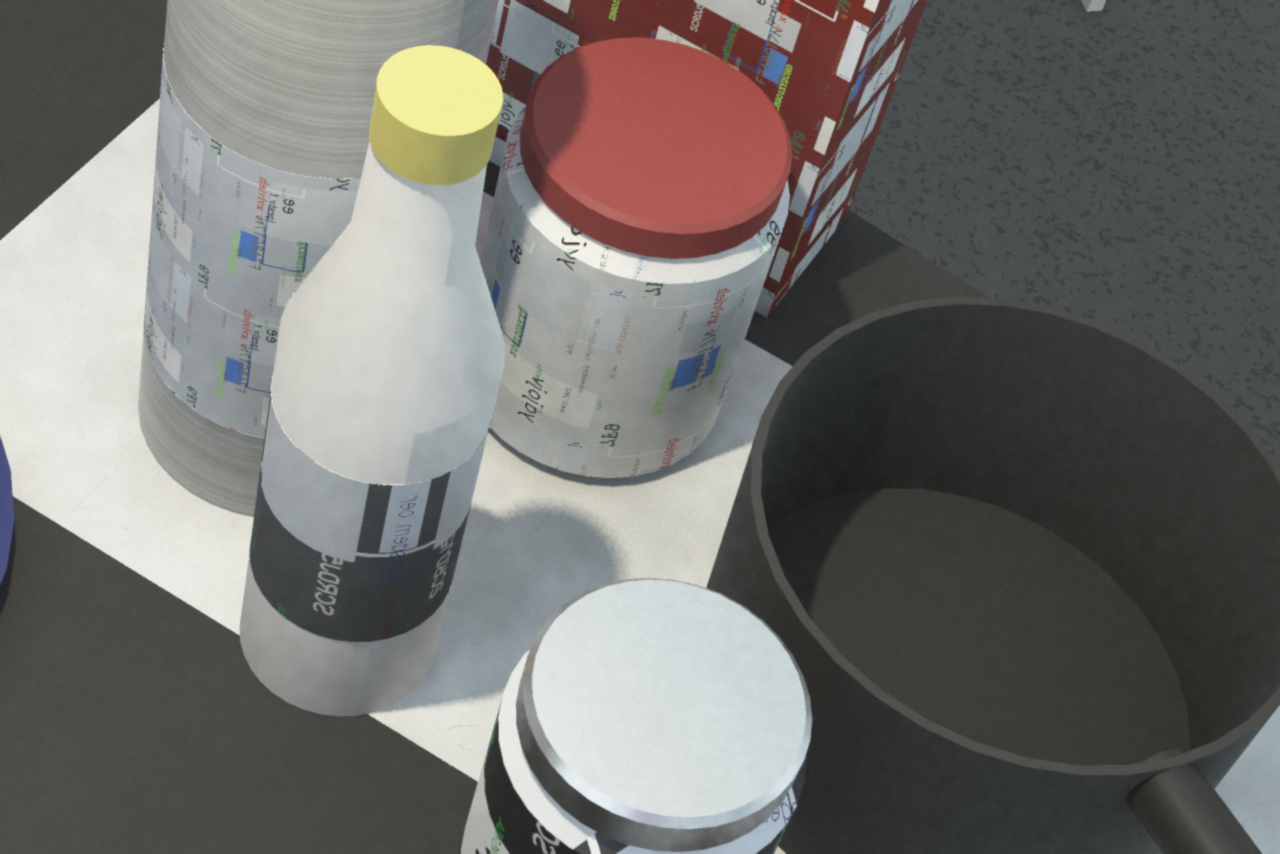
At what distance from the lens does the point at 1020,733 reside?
0.81 metres

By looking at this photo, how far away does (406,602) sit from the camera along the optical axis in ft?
2.42

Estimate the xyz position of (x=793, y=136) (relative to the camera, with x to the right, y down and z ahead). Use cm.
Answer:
(5.0, -9.5, 84.8)

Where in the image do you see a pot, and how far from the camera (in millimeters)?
(1011, 585), 850 millimeters

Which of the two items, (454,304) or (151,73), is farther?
(151,73)

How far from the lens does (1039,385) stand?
2.709ft

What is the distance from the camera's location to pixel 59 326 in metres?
0.85

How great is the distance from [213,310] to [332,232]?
5.4 cm

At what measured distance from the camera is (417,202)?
62.6 cm

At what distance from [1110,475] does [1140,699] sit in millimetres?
72

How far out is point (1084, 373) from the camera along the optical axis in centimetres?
81.7

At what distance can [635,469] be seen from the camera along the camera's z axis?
33.18 inches

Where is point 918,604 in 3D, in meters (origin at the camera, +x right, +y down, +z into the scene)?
(0.090, 0.057, 0.838)

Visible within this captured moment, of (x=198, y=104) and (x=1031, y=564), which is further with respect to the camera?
(x=1031, y=564)

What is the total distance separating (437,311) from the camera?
654 mm

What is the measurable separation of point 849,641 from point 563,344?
132 millimetres

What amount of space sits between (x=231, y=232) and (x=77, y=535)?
13.1 cm

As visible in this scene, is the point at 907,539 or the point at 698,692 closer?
the point at 698,692

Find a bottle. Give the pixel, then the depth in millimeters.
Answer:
[380, 407], 665 millimeters
